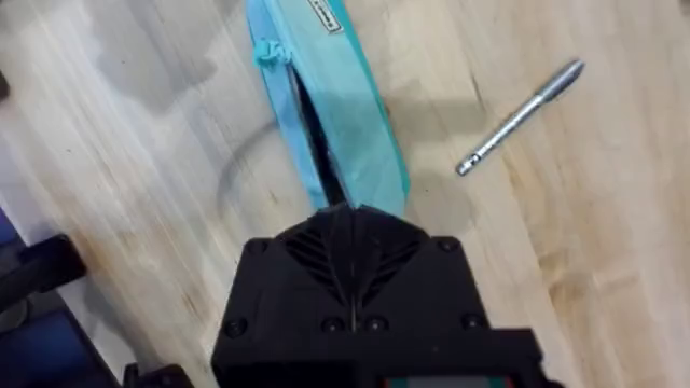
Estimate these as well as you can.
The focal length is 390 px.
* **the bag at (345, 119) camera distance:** 28 cm.
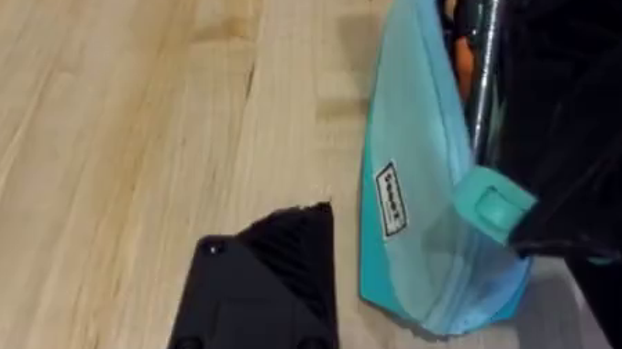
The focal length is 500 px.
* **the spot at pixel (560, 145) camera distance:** 13 cm.
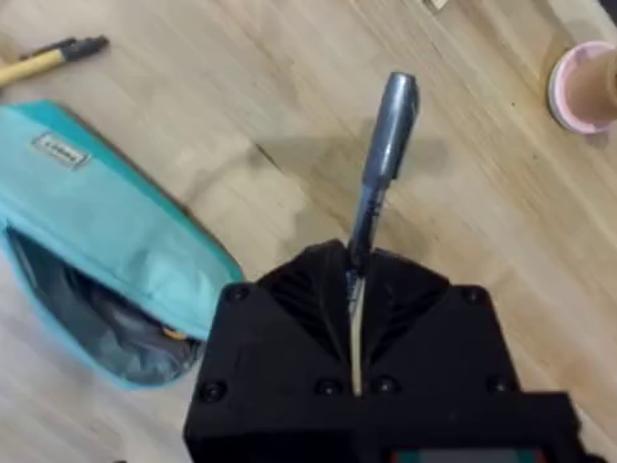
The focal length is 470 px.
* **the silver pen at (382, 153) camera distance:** 19 cm.
